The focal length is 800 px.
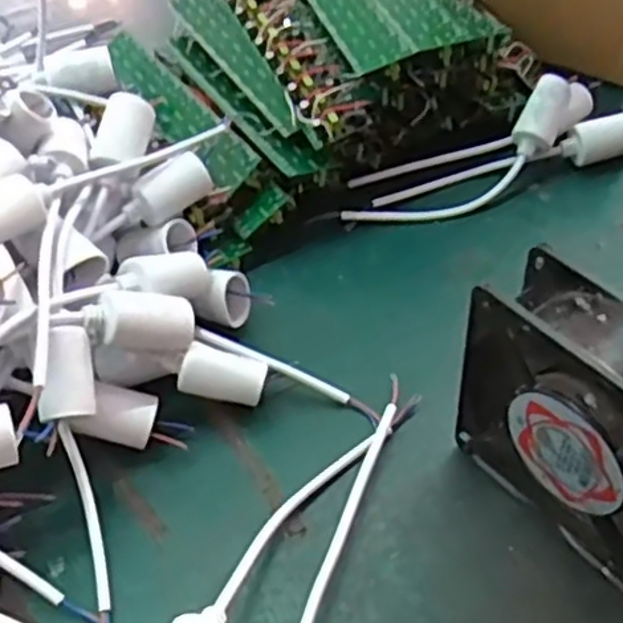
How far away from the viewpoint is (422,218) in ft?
1.76

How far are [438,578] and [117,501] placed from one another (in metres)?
0.16

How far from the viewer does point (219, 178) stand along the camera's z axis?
0.52 metres

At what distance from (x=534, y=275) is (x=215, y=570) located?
19.9cm

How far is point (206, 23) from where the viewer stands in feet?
2.00

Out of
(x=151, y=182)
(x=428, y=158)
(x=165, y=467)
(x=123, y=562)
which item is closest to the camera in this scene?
(x=123, y=562)

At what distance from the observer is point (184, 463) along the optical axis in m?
0.42

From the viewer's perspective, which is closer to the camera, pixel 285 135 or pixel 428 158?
pixel 285 135

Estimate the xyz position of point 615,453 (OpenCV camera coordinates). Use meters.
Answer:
(0.119, 0.056, 0.306)

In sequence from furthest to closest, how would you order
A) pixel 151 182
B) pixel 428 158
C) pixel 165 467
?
pixel 428 158 > pixel 151 182 > pixel 165 467

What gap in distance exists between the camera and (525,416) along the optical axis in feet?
1.13

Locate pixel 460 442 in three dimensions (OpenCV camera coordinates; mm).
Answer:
(77, 67, 407)

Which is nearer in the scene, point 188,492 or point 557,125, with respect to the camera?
point 188,492

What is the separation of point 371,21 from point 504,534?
332 millimetres

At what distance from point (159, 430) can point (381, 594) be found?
0.465 feet

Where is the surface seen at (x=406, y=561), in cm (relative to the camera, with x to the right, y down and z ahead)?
(4.5, 11.8, 37.1)

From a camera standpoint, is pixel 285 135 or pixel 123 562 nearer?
pixel 123 562

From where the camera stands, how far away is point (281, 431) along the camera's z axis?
43.1cm

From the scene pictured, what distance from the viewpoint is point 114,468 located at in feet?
1.35

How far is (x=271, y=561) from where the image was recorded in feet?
1.25

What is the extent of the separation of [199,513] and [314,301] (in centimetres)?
15.6

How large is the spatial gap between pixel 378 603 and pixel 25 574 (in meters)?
0.16

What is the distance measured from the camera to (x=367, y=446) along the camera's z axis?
39.0 cm
